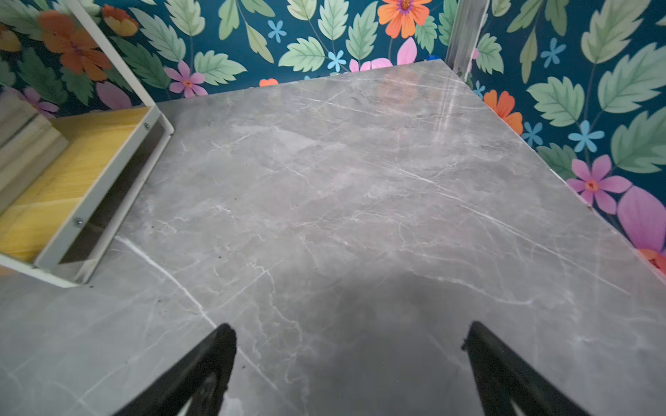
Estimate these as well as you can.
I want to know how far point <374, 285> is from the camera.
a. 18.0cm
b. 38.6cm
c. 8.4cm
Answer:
a
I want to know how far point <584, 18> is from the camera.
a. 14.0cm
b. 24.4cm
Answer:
b
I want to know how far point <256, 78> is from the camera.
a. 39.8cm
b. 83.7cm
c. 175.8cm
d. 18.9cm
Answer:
a
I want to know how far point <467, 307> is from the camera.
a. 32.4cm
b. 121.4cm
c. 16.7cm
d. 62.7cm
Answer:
c
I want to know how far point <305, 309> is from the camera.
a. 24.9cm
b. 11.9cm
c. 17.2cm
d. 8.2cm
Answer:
c
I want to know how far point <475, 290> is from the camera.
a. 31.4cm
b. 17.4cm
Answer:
b
